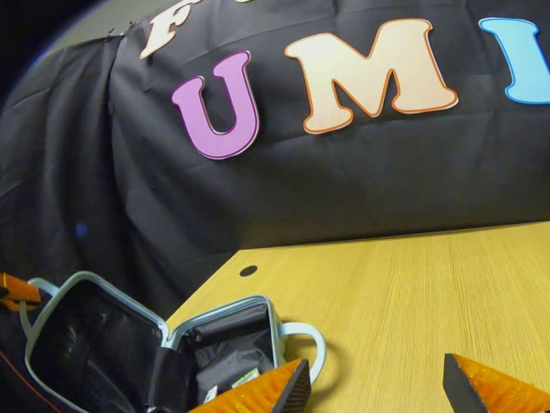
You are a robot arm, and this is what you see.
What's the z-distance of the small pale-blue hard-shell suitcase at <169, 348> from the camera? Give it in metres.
roughly 0.413 metres
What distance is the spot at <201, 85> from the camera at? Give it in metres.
roughly 0.705 metres
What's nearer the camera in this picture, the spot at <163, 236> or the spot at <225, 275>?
the spot at <225, 275>
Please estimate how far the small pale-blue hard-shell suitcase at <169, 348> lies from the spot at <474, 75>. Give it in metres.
roughly 0.884 metres
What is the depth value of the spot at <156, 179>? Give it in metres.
roughly 0.924 metres
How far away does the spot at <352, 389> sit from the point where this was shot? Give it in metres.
roughly 0.288 metres
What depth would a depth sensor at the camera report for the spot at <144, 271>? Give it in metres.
roughly 1.072 metres
